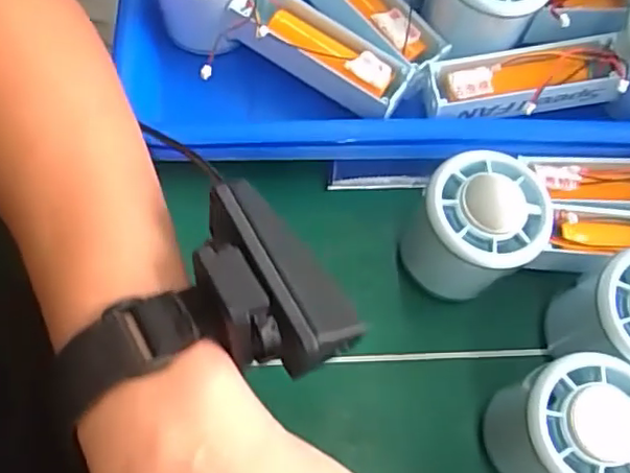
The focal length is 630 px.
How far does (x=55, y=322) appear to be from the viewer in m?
0.204

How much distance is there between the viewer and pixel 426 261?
322 millimetres

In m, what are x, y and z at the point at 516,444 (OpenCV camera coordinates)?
(0.090, 0.093, 0.278)

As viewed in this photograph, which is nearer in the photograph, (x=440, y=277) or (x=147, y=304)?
(x=147, y=304)

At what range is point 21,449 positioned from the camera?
37.0cm

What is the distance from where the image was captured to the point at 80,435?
193mm

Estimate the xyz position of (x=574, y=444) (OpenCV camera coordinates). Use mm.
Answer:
(101, 81, 243)

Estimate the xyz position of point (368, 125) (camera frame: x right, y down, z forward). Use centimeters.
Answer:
(2.7, -5.6, 32.6)

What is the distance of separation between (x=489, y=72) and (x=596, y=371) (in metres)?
0.159

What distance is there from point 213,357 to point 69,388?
22.3 centimetres

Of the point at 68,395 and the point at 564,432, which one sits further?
the point at 68,395

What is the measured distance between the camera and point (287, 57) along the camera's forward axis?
35.6 centimetres

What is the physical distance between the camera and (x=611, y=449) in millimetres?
244

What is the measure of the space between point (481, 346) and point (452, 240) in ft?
0.232

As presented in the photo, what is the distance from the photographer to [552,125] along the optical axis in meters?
0.332

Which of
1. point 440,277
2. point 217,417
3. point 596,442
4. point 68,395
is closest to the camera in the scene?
point 217,417

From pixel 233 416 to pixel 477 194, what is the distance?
0.152 meters

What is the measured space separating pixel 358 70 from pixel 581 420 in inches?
7.77

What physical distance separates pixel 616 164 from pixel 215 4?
220mm

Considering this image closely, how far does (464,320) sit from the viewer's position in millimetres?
325

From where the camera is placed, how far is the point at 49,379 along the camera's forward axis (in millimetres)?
380

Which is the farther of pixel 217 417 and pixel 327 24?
pixel 327 24

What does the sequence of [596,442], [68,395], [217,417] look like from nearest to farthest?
1. [217,417]
2. [596,442]
3. [68,395]
